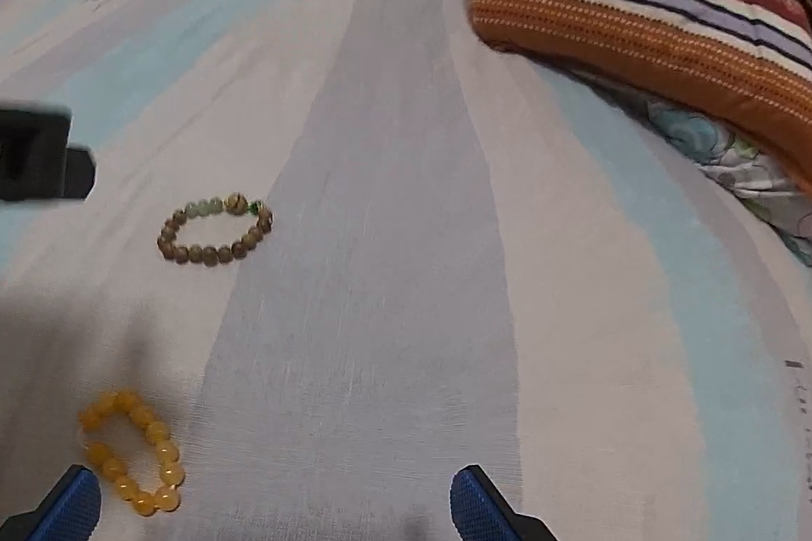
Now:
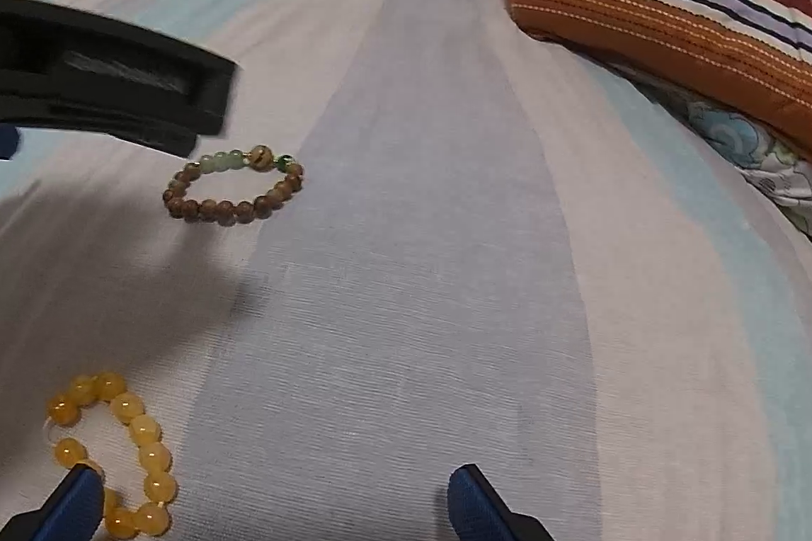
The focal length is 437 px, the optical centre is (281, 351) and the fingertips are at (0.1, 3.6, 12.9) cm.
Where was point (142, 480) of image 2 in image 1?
[157, 470]
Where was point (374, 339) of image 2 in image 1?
[333, 357]
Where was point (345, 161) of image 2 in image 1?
[308, 202]
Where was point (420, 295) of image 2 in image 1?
[370, 320]
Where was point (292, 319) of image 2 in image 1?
[267, 342]
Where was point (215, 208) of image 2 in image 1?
[201, 252]
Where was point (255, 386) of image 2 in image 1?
[240, 396]
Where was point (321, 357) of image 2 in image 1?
[290, 373]
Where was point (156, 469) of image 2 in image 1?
[168, 461]
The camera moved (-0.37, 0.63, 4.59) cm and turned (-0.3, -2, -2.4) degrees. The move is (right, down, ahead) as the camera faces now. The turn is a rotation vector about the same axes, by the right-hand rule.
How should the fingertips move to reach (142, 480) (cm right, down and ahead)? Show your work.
In image 1: (157, 470)
Lens distortion: small
With the camera's turn undone = (157, 470) rotated by (0.3, 2, 2.4) degrees = (169, 462)
Disparity in x = 169 - 142 = 27 px
Pixels from centre = 169 - 281 = -112 px
Depth = (focal length * move right - pixels from centre * move ahead) / disparity = (437 * (-0.37) - (-112) * 4.59) / 27 = (-161.69 - (-514.08)) / 27 = 352.39 / 27 = 13.1 cm
Right of the camera ~ -4.4 cm
Down from the camera ~ 4.1 cm
From the fingertips = (right, down, depth) - fingertips = (-4.4, 4.1, 13.1) - (0.1, 3.6, 12.9) = (-4.5, 0.5, 0.2) cm
Is that point where the fingertips would close? maybe
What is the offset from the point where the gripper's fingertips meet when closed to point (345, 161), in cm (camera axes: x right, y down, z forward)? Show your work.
In image 1: (308, 202)
Lens distortion: too large to triangulate
Depth by eye ~ 20.9 cm
Right of the camera ~ 3.3 cm
Down from the camera ~ -9.8 cm
From the fingertips = (right, down, depth) - fingertips = (3.3, -9.8, 20.9) - (0.1, 3.6, 12.9) = (3.2, -13.4, 8.0) cm
Is that point where the fingertips would close? no
